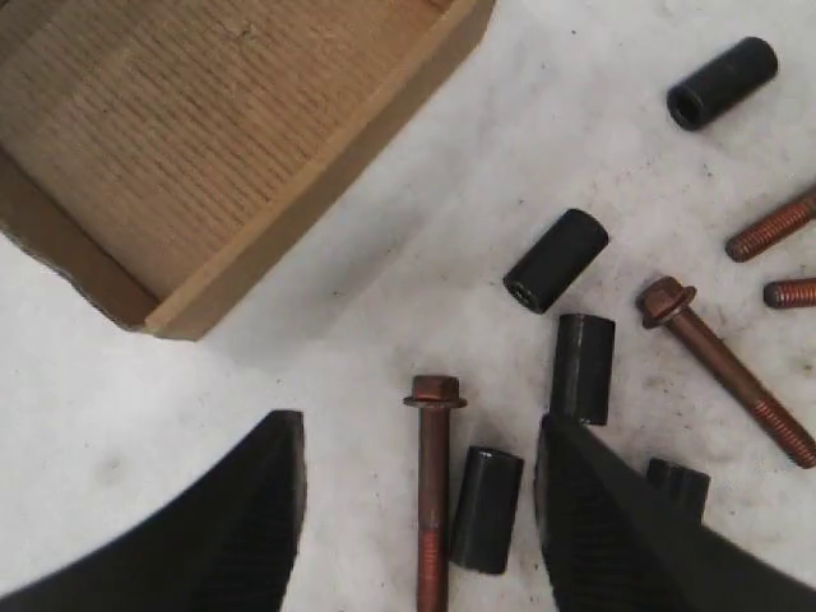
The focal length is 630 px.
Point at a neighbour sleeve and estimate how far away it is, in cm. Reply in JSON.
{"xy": [485, 509], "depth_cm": 18.9}
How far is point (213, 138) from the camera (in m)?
0.227
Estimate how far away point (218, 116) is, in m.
0.228
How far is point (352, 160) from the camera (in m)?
0.202
